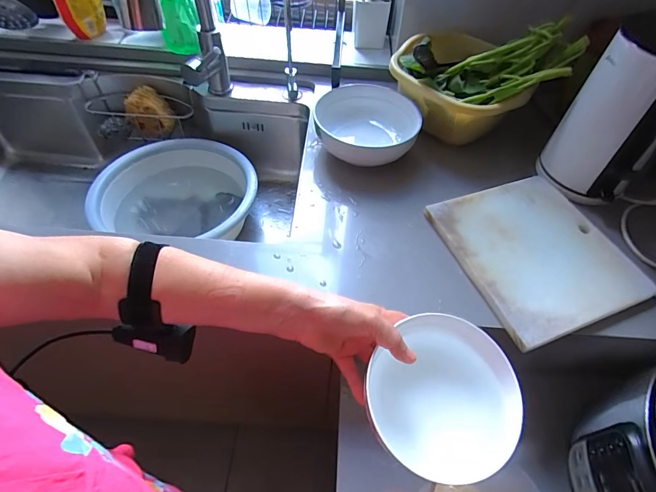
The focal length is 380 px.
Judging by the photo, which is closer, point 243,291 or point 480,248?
point 243,291

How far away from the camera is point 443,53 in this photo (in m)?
0.780

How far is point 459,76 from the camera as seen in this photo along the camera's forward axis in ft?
2.136

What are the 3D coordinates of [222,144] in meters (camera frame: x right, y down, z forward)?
(-0.234, -0.225, 0.862)

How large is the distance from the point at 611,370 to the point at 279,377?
27.75 inches

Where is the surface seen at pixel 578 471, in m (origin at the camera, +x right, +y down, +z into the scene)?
(0.300, 0.270, 0.452)

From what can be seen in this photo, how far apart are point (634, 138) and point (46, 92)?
3.683 ft

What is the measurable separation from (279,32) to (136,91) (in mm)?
356

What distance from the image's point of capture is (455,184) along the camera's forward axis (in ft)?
2.117

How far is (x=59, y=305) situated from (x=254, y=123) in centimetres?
61.5

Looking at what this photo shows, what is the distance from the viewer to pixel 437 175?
671 mm

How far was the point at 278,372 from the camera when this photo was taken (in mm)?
975

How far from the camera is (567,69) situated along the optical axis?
1.908 feet

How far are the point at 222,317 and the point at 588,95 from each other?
0.620 metres

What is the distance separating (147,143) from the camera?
870mm

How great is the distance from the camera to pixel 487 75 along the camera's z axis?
648 mm

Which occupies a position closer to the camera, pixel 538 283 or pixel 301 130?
pixel 538 283

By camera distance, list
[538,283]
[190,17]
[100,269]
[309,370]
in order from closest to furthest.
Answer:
[100,269]
[538,283]
[190,17]
[309,370]

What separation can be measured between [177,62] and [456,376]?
85.1 cm

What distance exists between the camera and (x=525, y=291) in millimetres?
504

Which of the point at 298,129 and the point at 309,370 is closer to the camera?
the point at 298,129

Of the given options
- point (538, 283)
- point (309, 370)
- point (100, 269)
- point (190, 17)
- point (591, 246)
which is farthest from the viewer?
point (309, 370)

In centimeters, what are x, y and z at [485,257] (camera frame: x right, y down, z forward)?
(22.2, 1.6, 53.7)
